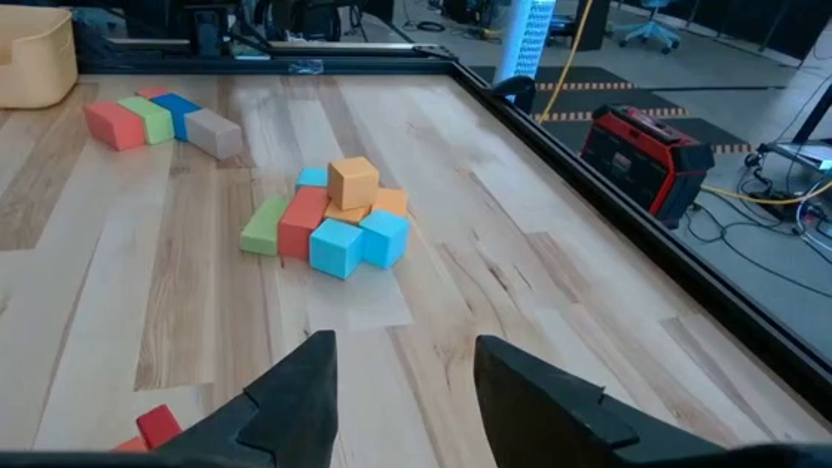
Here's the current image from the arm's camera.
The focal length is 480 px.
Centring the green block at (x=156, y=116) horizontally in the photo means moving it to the right.
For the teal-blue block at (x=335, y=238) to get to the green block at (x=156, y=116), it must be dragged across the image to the left.
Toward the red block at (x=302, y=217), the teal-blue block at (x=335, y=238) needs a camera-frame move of 0.025 m to the left, 0.017 m up and 0.016 m forward.
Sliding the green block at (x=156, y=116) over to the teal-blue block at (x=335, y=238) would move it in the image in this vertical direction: down.
